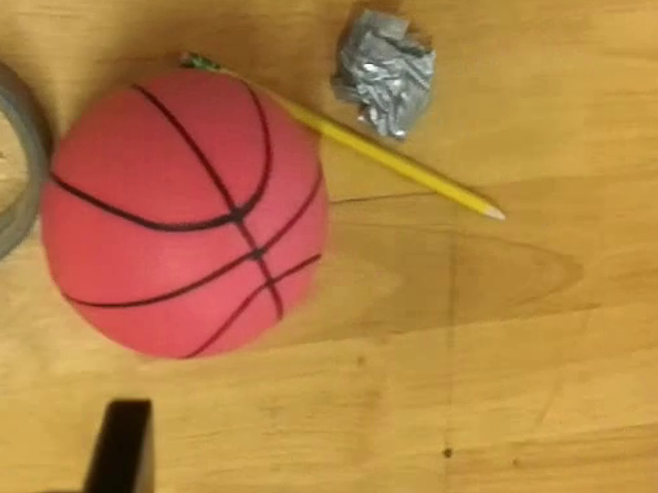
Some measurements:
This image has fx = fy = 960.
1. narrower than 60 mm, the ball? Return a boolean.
False
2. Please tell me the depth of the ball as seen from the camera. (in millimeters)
345
